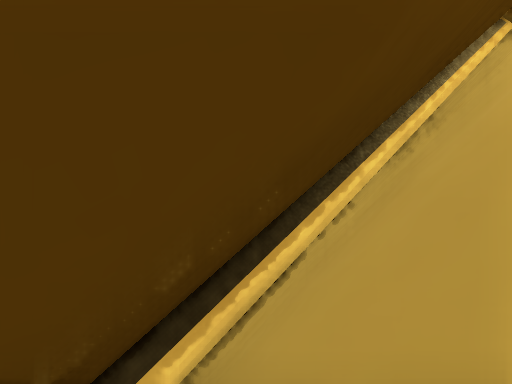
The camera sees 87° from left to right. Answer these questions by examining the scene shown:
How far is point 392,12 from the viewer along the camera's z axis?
222mm

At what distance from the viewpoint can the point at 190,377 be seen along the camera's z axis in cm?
37.3

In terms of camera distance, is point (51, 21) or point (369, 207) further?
point (369, 207)

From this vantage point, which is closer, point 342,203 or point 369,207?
point 369,207

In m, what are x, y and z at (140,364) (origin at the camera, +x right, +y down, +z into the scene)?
(-0.196, 0.292, 0.461)

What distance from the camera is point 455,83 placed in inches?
48.25

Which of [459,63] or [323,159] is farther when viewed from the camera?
[459,63]

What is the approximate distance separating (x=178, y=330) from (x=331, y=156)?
1.514 ft

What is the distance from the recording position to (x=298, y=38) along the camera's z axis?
0.145 meters

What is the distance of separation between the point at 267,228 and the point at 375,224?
48.3 centimetres

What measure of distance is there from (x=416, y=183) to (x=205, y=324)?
0.472 meters

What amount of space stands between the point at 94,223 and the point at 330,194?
67.1 cm

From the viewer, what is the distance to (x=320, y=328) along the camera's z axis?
0.096 metres

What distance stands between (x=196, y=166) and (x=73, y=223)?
0.229 feet

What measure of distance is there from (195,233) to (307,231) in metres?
0.445

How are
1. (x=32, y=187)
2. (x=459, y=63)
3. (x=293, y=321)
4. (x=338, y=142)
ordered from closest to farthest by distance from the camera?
(x=32, y=187)
(x=293, y=321)
(x=338, y=142)
(x=459, y=63)

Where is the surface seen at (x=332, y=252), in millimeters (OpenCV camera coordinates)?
(63, 50, 223)

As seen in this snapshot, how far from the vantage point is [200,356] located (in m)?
0.485

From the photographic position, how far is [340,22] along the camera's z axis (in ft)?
0.548

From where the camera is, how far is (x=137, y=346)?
0.472 m

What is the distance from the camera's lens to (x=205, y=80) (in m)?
0.115

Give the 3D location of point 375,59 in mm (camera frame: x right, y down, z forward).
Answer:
(126, -140, 287)

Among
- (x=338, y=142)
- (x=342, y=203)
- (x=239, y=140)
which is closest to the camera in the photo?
(x=239, y=140)
